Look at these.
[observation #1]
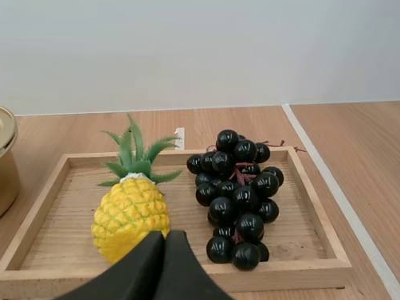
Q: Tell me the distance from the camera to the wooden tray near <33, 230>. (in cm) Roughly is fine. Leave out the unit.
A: 26
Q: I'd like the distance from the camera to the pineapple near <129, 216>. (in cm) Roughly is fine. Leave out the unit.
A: 21
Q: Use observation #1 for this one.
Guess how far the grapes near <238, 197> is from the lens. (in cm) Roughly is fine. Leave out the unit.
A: 24
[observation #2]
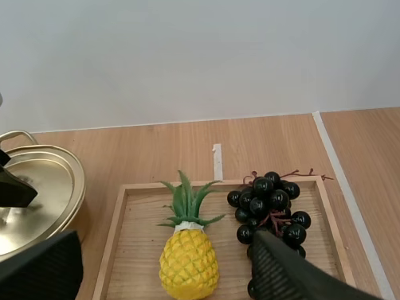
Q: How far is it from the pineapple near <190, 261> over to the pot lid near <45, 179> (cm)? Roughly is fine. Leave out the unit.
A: 21
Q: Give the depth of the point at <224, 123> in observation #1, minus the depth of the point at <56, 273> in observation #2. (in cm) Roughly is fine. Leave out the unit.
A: 35
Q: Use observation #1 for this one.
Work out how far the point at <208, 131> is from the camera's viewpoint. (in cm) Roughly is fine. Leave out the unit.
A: 43
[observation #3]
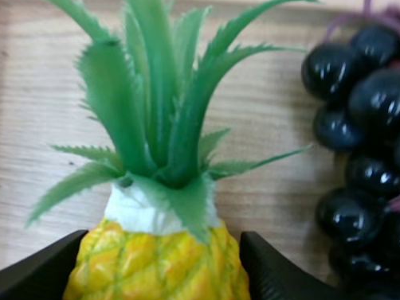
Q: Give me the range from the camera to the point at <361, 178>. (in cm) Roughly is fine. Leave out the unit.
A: 10
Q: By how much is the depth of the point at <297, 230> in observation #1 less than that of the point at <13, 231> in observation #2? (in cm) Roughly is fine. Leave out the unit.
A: 5
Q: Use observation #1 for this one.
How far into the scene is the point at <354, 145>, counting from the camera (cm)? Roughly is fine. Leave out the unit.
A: 38
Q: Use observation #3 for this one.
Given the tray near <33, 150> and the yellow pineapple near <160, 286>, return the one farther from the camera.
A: tray
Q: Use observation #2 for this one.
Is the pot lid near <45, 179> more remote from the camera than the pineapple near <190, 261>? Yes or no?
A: yes
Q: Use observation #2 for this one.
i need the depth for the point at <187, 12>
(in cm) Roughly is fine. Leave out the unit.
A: 39
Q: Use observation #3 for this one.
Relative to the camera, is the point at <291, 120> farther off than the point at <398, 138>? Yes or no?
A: yes
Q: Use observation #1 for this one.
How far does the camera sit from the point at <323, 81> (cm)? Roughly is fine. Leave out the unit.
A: 46
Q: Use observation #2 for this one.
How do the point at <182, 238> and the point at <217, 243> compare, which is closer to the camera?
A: point at <182, 238>
